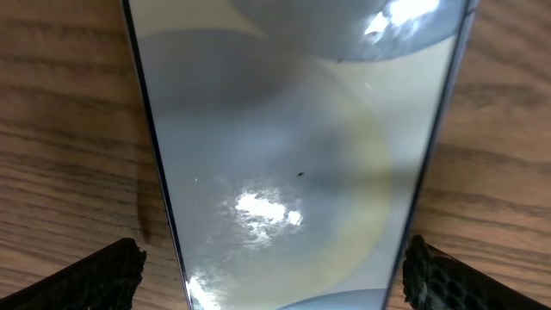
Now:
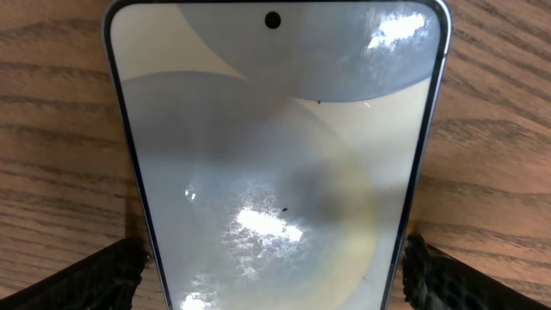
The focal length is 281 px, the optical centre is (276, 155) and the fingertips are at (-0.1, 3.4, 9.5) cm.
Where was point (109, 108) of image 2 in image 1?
[124, 69]
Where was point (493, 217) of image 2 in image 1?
[506, 186]
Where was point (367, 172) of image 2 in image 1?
[384, 136]
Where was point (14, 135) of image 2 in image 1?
[28, 99]
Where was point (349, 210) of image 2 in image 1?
[365, 177]
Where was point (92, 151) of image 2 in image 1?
[106, 115]
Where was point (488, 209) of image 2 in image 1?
[502, 178]
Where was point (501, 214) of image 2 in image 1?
[514, 184]
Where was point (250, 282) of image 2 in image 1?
[263, 248]
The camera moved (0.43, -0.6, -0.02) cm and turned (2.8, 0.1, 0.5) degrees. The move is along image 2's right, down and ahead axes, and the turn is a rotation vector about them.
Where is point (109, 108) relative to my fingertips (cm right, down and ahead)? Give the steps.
Match in image 1: (124, 69)
Lens distortion: small
With the camera's turn undone = (124, 69) rotated by (-2.8, -0.1, -0.5) degrees = (125, 85)
Parallax in y = 85 - 108 = -23 px
Pixels from centre = 85 - 155 = -70 px
Depth = (focal length * move down - pixels from centre * move ahead) / parallax = (281 * (-0.6) - (-70) * (-0.02)) / (-23) = (-168.6 - 1.4) / (-23) = -170 / (-23) = 7.4 cm
Right of the camera = (x - centre x) * depth / focal length = (109 - 276) * 7.4 / 281 = -4.4 cm
Down from the camera = (y - centre y) * depth / focal length = (108 - 155) * 7.4 / 281 = -1.2 cm
Offset = (right, down, depth) - fingertips = (-4.4, -1.2, 7.4) - (-0.1, 3.4, 9.5) = (-4.3, -4.6, -2.1) cm
Is that point where the fingertips would close? no
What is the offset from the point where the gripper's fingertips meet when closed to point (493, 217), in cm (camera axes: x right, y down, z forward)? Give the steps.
Match in image 1: (506, 186)
Lens distortion: small
With the camera's turn undone = (506, 186) rotated by (-2.8, -0.1, -0.5) degrees = (507, 198)
Parallax in y = 198 - 217 = -19 px
Pixels from centre = 198 - 155 = 43 px
Depth = (focal length * move down - pixels from centre * move ahead) / parallax = (281 * (-0.6) - 43 * (-0.02)) / (-19) = (-168.6 - (-0.86)) / (-19) = -167.74 / (-19) = 8.8 cm
Right of the camera = (x - centre x) * depth / focal length = (493 - 276) * 8.8 / 281 = 6.8 cm
Down from the camera = (y - centre y) * depth / focal length = (217 - 155) * 8.8 / 281 = 1.9 cm
Offset = (right, down, depth) - fingertips = (6.8, 1.9, 8.8) - (-0.1, 3.4, 9.5) = (6.9, -1.5, -0.7) cm
Is that point where the fingertips would close? no
